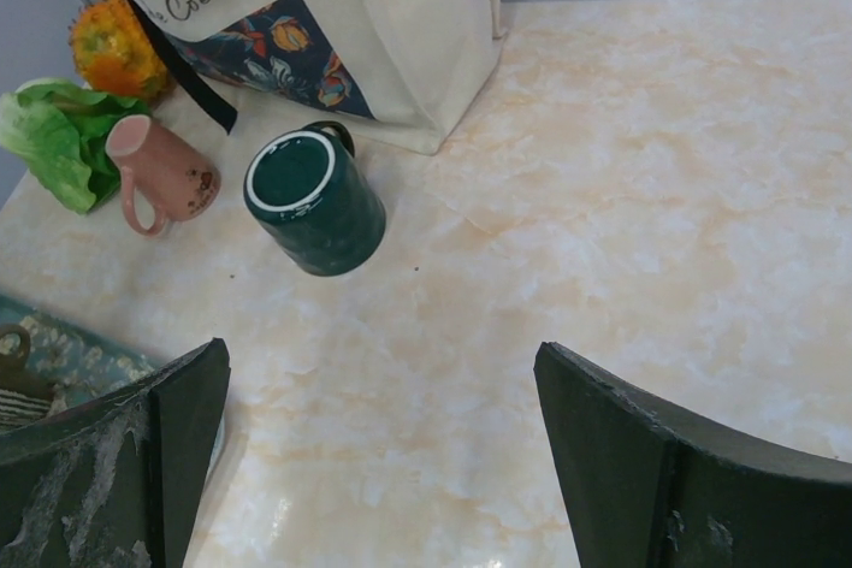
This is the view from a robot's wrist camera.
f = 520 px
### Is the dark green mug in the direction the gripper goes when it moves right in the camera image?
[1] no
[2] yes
1

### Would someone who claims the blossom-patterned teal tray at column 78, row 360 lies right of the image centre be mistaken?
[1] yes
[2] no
1

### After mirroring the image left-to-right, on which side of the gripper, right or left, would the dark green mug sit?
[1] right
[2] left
1

